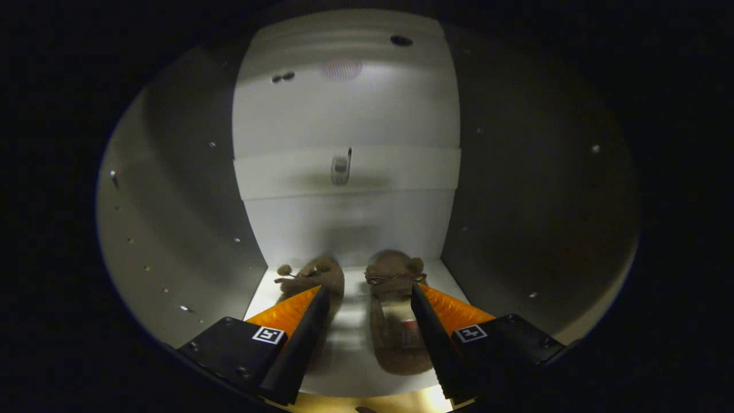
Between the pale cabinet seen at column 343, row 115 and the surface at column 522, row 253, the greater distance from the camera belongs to the pale cabinet seen at column 343, row 115.
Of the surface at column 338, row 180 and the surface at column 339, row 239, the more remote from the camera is the surface at column 339, row 239.
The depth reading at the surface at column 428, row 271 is 12.2 inches.
